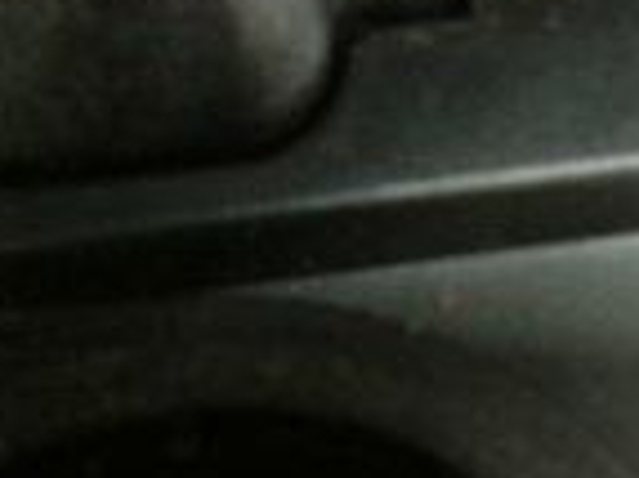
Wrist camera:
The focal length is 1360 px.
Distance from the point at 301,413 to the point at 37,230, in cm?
~1.7 cm
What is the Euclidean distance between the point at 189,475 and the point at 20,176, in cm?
Close to 2.0 cm.
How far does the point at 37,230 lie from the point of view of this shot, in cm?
Its depth is about 7.5 cm.
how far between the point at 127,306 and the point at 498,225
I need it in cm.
About 2.1 cm.
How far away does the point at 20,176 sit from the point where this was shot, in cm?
Close to 7.6 cm.
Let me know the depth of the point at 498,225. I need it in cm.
The point at 498,225 sits about 7.9 cm away.
